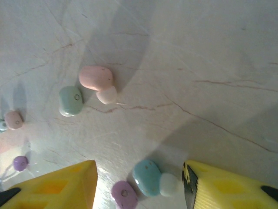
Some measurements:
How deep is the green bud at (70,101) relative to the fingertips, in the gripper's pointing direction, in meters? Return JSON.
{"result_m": 0.040}
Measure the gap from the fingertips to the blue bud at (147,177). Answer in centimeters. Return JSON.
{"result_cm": 1.2}
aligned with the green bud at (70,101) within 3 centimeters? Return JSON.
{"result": false}
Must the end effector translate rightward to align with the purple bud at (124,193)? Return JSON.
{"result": false}
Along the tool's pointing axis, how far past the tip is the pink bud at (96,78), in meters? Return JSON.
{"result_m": 0.026}
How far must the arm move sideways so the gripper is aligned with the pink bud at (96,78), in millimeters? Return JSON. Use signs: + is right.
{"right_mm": -25}
